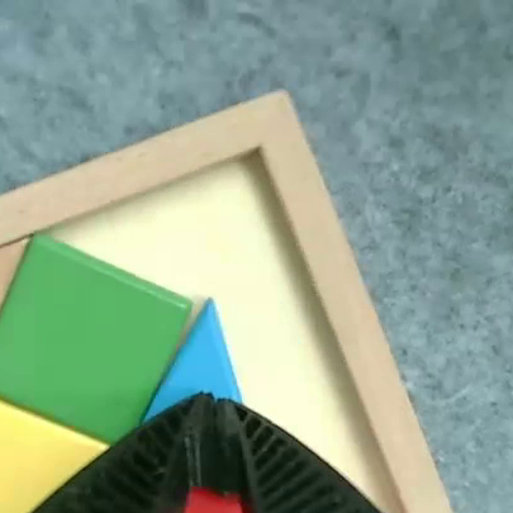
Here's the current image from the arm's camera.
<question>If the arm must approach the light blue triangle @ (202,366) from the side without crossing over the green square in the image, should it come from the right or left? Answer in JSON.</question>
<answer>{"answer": "right"}</answer>
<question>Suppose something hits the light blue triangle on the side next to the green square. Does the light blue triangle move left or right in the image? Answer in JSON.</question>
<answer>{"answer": "right"}</answer>
